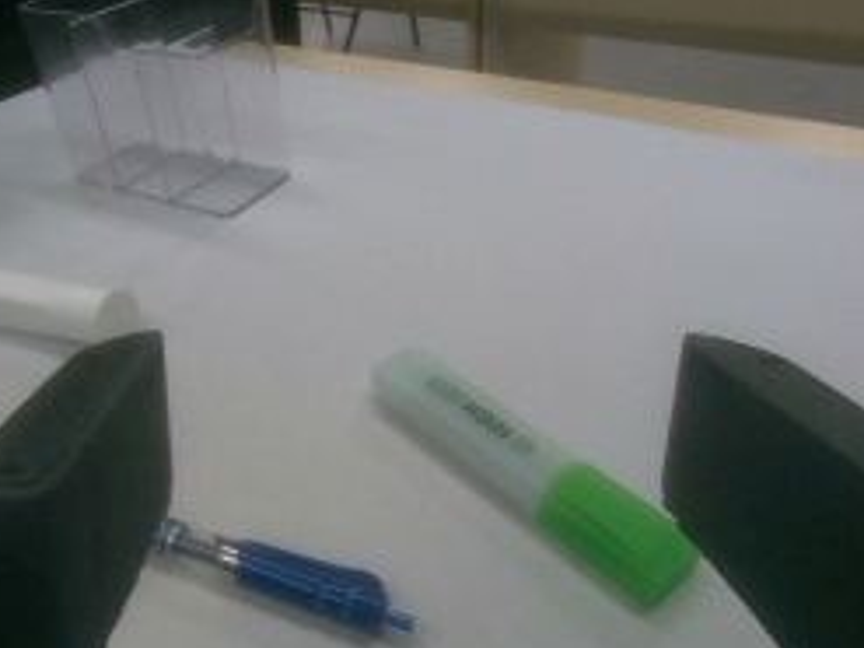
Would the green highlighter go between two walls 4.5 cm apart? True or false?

True

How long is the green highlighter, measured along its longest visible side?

11.5 cm

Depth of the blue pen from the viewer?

20.1 cm

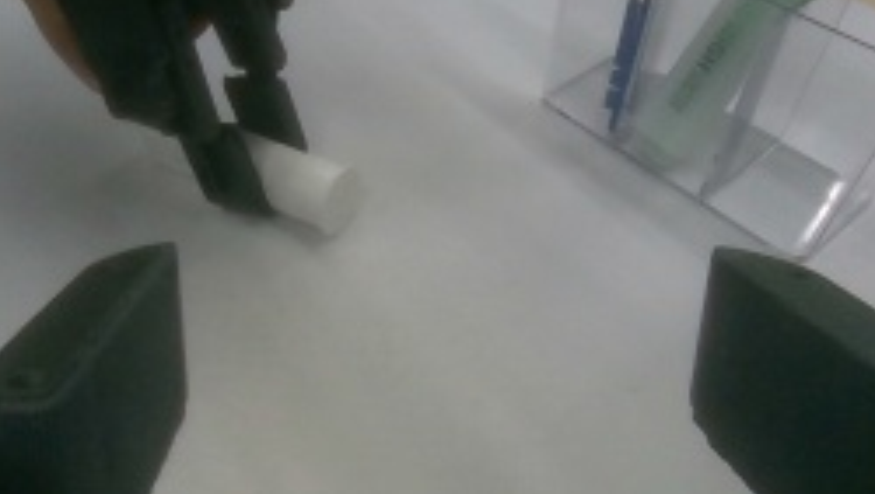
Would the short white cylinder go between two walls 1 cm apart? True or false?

False

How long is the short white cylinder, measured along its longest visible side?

3.9 cm

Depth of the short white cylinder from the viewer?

27.0 cm

